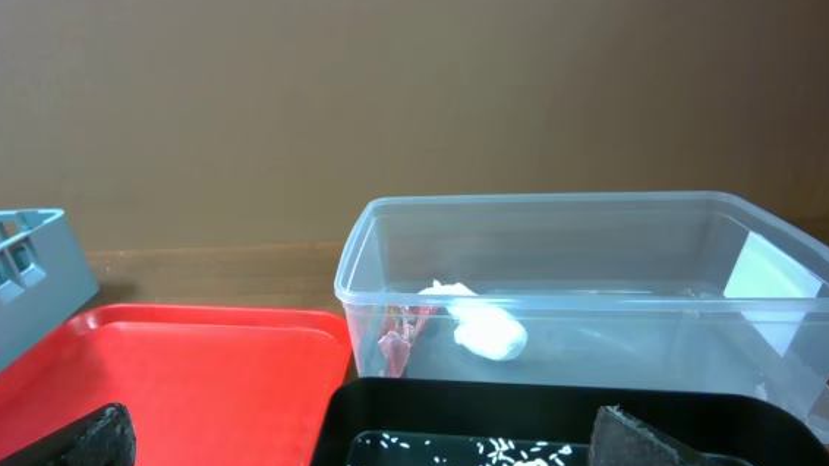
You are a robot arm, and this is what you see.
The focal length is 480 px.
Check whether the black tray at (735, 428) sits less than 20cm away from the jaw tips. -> no
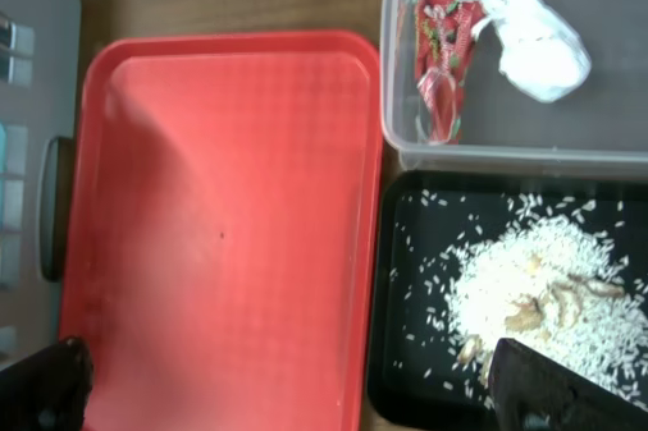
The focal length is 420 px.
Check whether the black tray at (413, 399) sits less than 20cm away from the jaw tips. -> no
